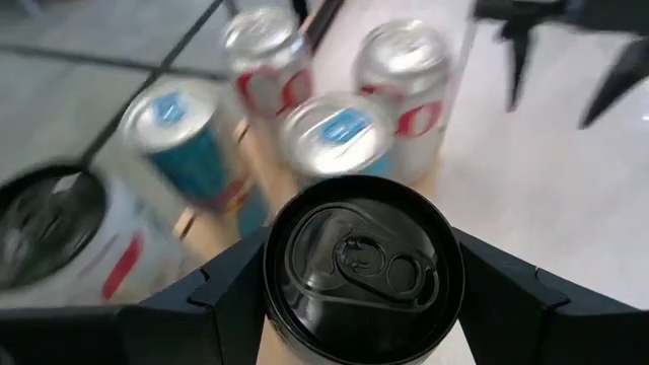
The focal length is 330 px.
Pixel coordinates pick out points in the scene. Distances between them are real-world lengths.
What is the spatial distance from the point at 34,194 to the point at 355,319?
0.13 meters

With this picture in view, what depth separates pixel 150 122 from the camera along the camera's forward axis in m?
0.18

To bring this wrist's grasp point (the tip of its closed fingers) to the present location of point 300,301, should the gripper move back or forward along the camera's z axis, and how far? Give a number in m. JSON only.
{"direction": "back", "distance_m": 0.027}

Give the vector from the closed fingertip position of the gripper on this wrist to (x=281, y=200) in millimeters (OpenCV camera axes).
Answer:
(-52, -6, 186)

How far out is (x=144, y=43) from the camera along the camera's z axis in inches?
81.64

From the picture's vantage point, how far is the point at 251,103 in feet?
0.81

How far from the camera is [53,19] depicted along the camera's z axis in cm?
235.2

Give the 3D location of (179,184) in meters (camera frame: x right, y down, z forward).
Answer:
(-0.086, -0.001, 0.191)

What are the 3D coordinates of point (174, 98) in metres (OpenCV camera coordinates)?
(-0.086, -0.049, 0.185)

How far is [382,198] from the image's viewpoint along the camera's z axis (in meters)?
0.10

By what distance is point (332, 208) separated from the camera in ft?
0.32

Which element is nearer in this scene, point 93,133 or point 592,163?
point 592,163

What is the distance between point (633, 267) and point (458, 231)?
0.29 meters

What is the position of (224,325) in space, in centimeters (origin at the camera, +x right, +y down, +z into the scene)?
(-2.1, 2.8, 6.6)

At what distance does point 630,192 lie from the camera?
0.32 m

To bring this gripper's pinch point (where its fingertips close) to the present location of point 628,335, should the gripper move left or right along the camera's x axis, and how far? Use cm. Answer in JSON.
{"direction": "right", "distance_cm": 3.2}

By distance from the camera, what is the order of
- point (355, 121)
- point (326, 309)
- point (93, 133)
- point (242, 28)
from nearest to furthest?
point (326, 309) → point (355, 121) → point (242, 28) → point (93, 133)

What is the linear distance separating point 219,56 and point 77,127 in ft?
2.75

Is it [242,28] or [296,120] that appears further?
[242,28]

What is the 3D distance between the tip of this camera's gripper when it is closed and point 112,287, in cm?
9.8

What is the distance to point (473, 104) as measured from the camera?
41.5 cm

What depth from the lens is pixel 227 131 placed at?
0.19 meters

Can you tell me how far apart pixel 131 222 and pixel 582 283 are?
13.21 inches

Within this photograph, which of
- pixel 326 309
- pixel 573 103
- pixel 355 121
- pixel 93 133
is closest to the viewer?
pixel 326 309

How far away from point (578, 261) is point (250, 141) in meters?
0.33

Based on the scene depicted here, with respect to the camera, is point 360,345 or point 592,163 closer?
point 360,345

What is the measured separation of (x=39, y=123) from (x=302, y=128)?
2.23 m
